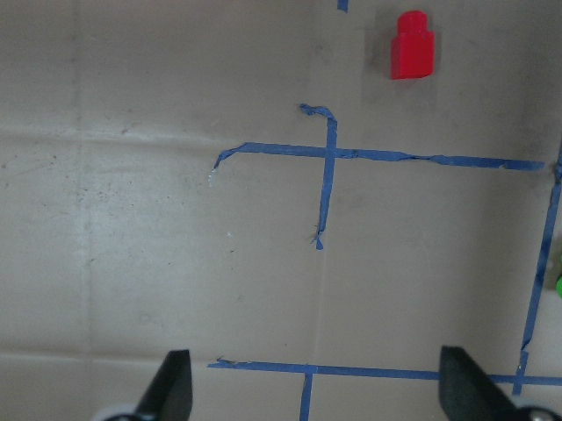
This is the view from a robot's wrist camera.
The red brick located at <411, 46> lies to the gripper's right.
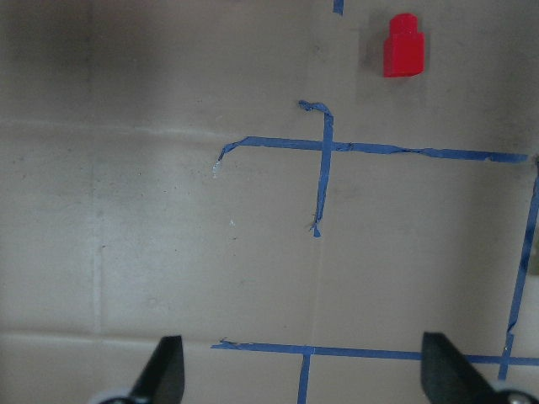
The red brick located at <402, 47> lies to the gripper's right.
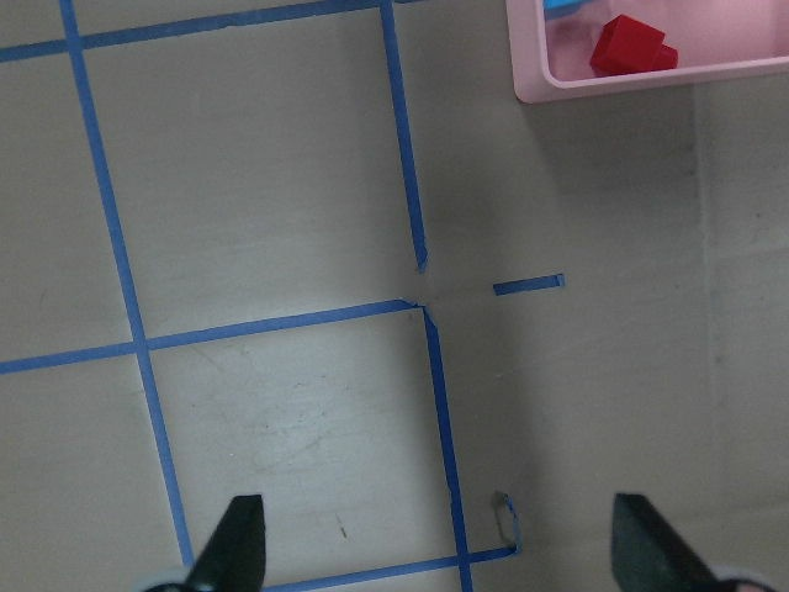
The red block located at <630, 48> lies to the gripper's right.
